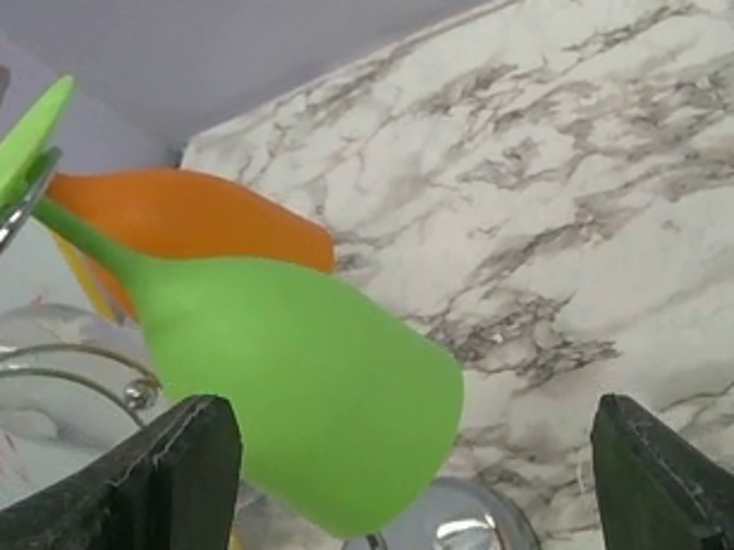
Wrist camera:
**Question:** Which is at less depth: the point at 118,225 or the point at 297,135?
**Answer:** the point at 118,225

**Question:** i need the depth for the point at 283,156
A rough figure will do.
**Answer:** 88 centimeters

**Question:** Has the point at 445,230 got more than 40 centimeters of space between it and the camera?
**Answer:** yes

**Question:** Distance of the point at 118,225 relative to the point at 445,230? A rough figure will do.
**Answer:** 32 centimeters

